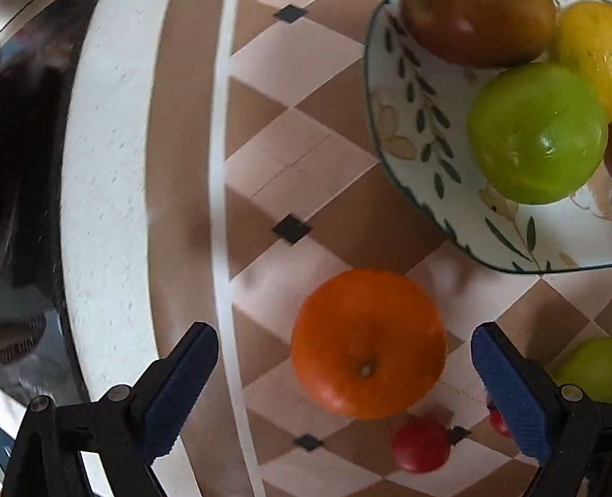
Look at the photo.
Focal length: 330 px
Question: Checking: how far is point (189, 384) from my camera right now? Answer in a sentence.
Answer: It's 93 mm away.

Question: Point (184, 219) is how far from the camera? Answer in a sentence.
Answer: Its depth is about 161 mm.

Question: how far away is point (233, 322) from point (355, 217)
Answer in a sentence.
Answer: It comes to 81 mm.

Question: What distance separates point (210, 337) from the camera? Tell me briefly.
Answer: Maybe 112 mm.

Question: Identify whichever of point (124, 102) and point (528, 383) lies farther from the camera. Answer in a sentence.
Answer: The more distant is point (124, 102).

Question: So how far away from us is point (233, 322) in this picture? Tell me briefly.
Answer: 161 mm.

